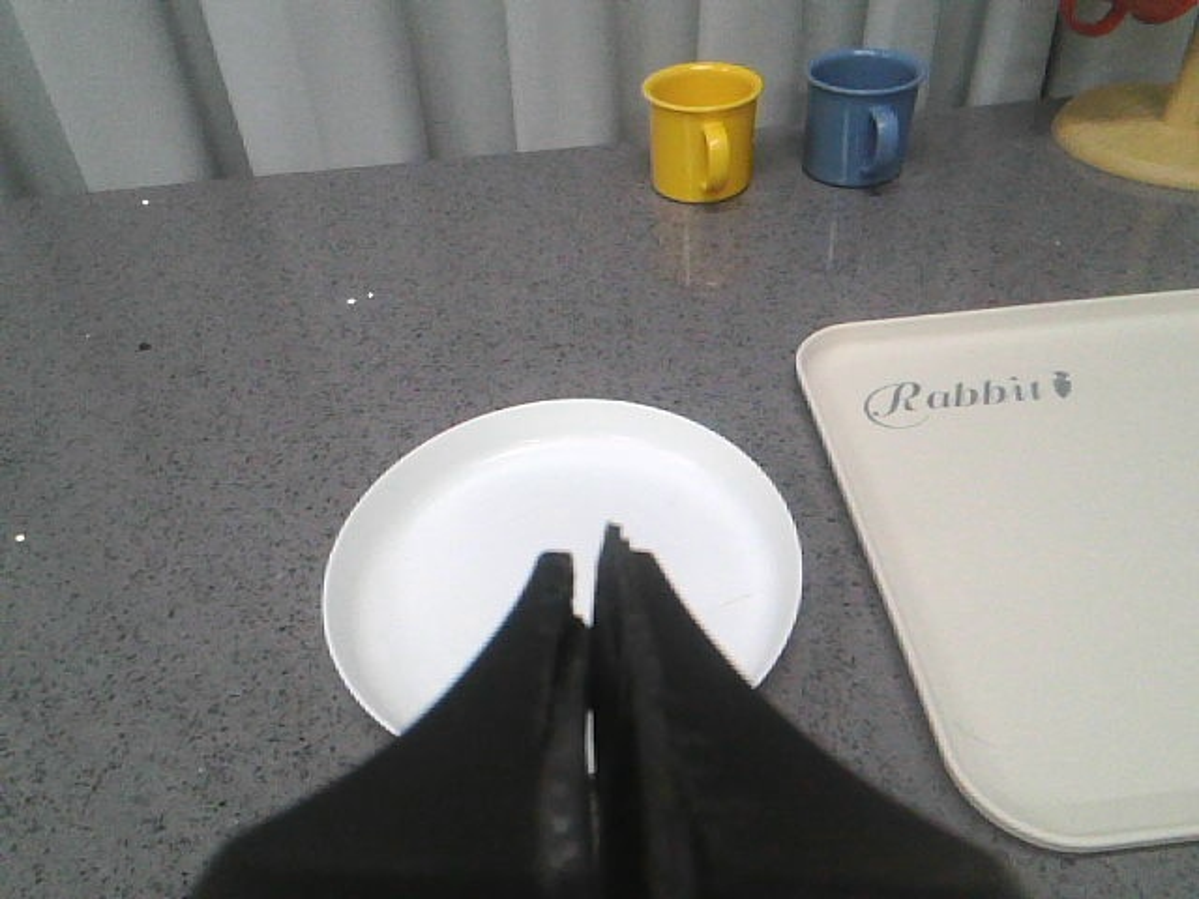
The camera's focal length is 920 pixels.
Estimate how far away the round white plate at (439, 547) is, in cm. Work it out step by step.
Real span ≈ 18.5 cm
Opposite edges: (325, 586), (793, 522)
Apparent span = √((793 − 325)² + (586 − 522)²) = 472 px
Distance from the camera = focal length × real span ÷ apparent span = 920 × 18.5 ÷ 472 = 36.1 cm
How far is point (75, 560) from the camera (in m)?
0.401
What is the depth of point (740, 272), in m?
0.540
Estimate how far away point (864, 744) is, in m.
0.311
